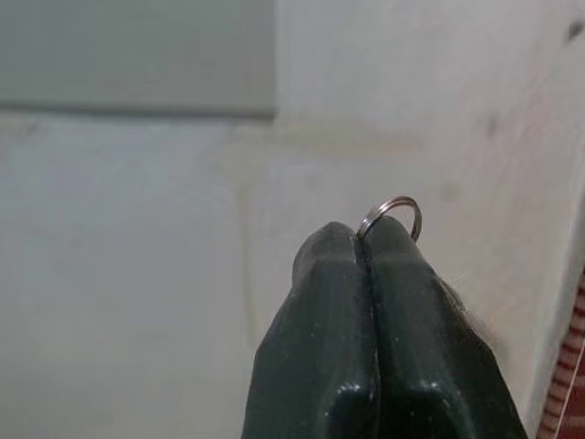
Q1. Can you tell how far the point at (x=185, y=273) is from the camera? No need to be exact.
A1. Roughly 0.47 metres from the viewpoint.

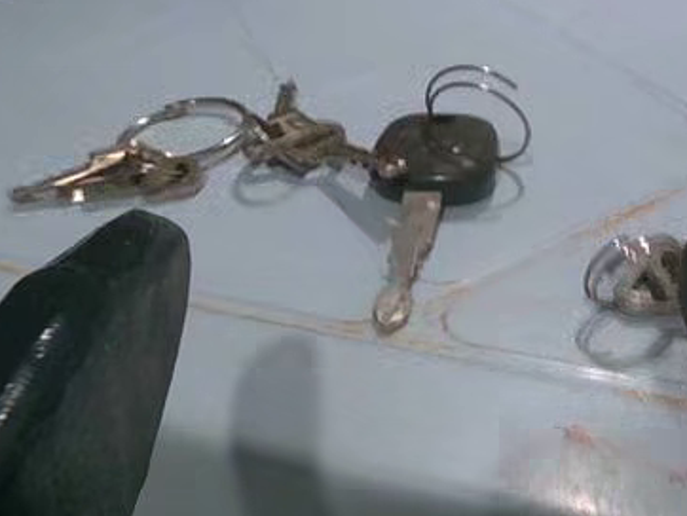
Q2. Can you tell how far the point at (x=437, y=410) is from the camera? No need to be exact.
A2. Roughly 0.15 metres from the viewpoint.

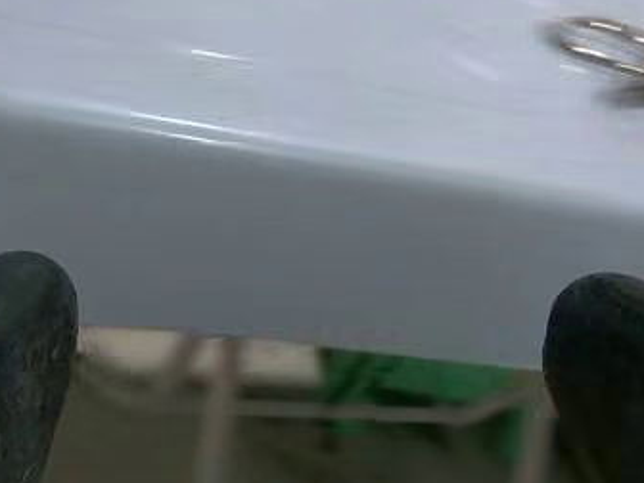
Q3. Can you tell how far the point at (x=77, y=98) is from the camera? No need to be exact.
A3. Roughly 0.12 metres from the viewpoint.

